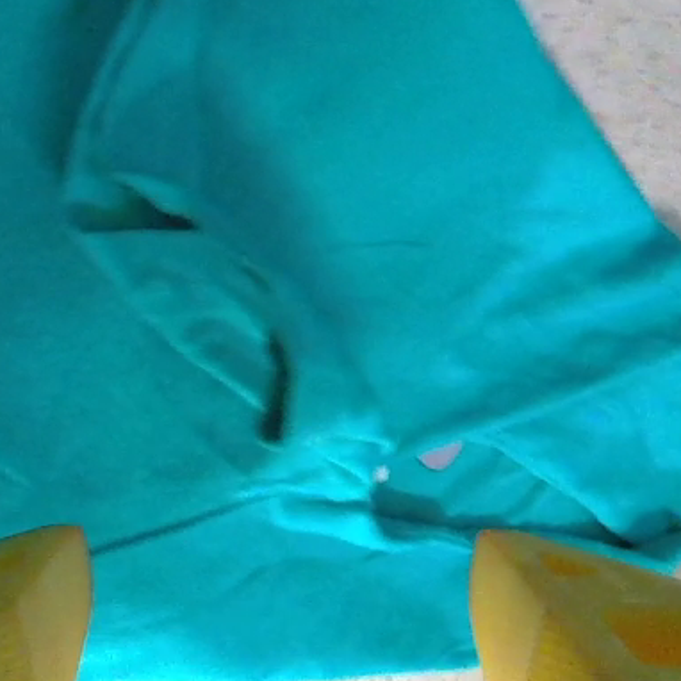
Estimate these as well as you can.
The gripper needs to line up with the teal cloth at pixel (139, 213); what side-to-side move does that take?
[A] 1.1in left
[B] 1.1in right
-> [A]
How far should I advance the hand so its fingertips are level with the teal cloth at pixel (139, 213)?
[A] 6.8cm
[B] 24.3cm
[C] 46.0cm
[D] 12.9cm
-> [A]
